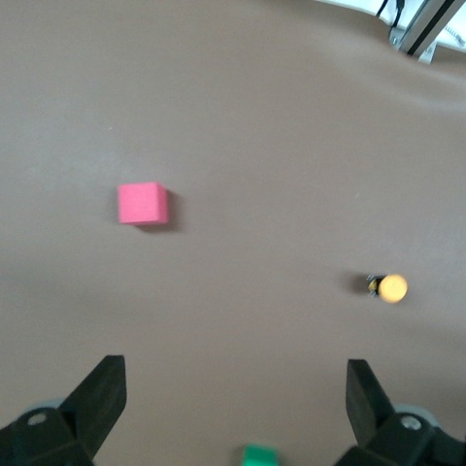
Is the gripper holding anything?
No, the gripper's fingers are open and not holding anything.

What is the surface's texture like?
Mostly smooth and plain

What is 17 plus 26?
17 plus 26 is 43.

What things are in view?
Pink block, green block, small yellow-topped object, black gripper fingers, metal frame piece

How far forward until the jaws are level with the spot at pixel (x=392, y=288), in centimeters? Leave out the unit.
35.6

